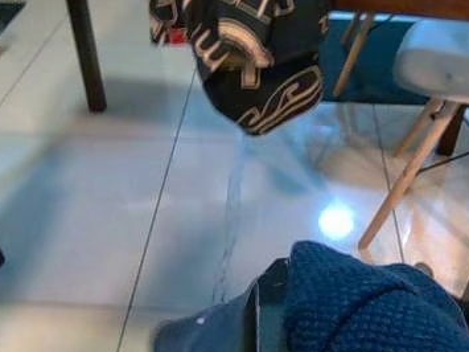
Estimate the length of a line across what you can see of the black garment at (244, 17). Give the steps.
Actual size ≈ 20.2 cm
Edge pixels: (151, 14), (326, 20)
Apparent size = sqrt((326 - 151)^2 + (20 - 14)^2) = 175 px
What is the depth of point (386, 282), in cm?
8.0
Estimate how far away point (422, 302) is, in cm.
7.8
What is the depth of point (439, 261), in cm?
119.3
